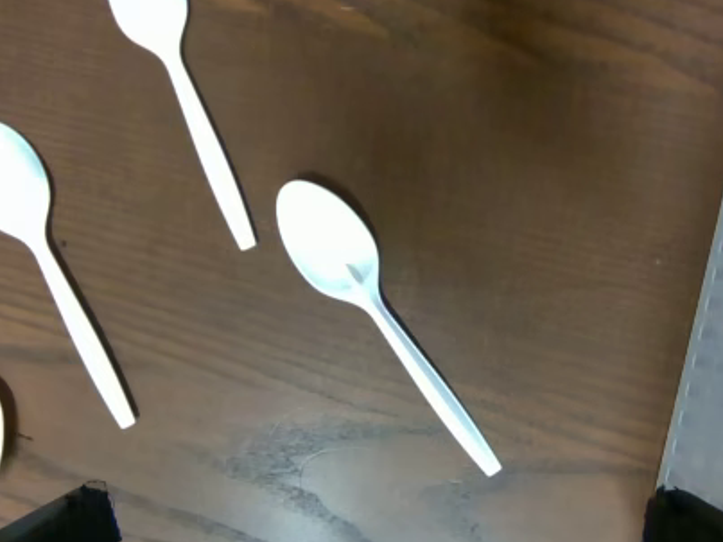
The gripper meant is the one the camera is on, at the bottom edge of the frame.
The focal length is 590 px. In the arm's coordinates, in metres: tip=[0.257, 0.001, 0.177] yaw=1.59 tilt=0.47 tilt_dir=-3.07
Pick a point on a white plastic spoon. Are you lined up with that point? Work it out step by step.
White plastic spoon: pixel (160, 34)
Where the gripper would land: (382, 388)
Offset right in the picture ≈ -0.110 m
Offset up in the picture ≈ 0.172 m
Picture right, in the arm's axes = (cos(yaw), sin(yaw)) = (cos(1.59), sin(1.59)) = (-0.019, 1.000)
Picture up, in the arm's axes = (-sin(yaw), cos(yaw)) = (-1.000, -0.019)
Move = offset right · picture right + offset up · picture up = -0.110 · (-0.019, 1.000) + 0.172 · (-1.000, -0.019) = (-0.170, -0.113) m
Goal = tip + move = (0.257, 0.001) + (-0.170, -0.113) = (0.087, -0.112) m
Distance to move = √((-0.170)² + (-0.113)²) = 0.204 m
Lined up (within 0.02 m)? 0.204 ≥ 0.02, so no
